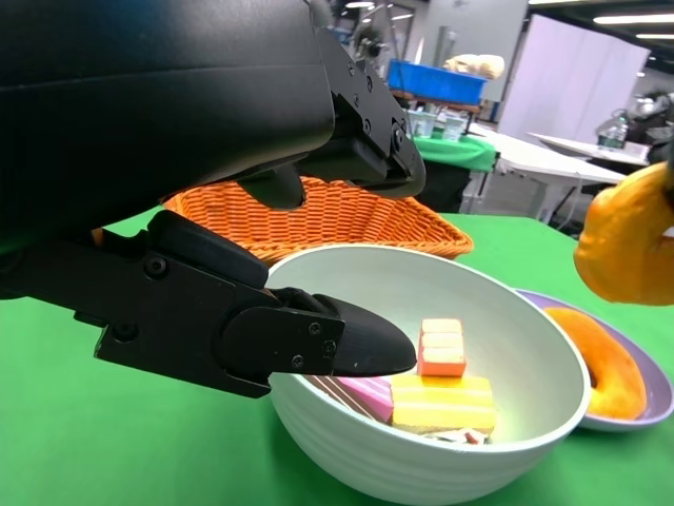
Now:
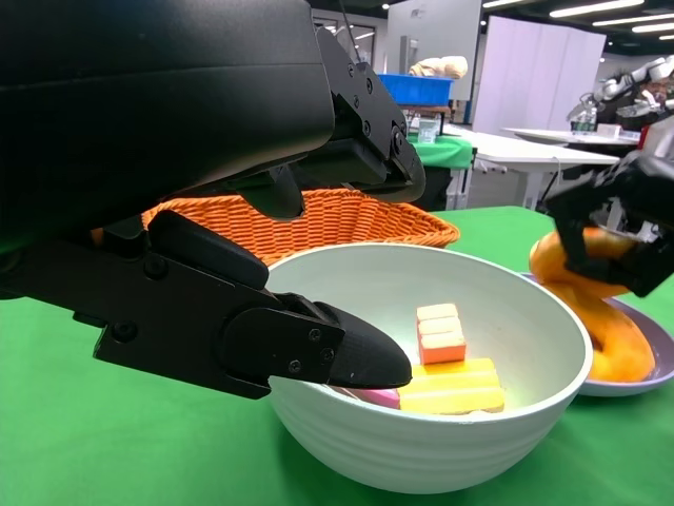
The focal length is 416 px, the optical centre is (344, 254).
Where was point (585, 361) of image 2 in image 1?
[582, 400]
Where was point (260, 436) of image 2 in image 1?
[254, 423]
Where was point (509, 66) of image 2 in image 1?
[544, 70]
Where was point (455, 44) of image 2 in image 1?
[495, 41]
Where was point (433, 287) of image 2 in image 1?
[441, 298]
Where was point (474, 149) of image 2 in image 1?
[497, 153]
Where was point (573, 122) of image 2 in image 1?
[601, 136]
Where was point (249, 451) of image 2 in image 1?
[241, 436]
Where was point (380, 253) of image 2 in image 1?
[394, 257]
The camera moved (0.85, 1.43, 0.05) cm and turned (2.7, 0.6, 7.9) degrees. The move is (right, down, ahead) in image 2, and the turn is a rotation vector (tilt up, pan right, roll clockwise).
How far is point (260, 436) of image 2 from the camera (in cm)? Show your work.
In image 1: (254, 423)
Lens distortion: small
Without the rotation = (254, 423) rotated by (-2.7, -0.6, -7.9) degrees = (274, 458)
Parallax in y = 458 - 436 = 22 px
Pixels from centre = 458 - 254 = 204 px
Depth = (focal length * move down - pixels from centre * move ahead) / parallax = (416 * 1.43 - 204 * 0.05) / 22 = (594.88 - 10.2) / 22 = 584.68 / 22 = 26.6 cm
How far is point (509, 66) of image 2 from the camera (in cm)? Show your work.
In image 1: (544, 70)
Lens distortion: small
Without the rotation = (544, 70) rotated by (-2.7, -0.6, -7.9) degrees = (509, 69)
Parallax in y = 69 - 66 = 3 px, too small to triangulate
Depth by eye ~ 394.5 cm
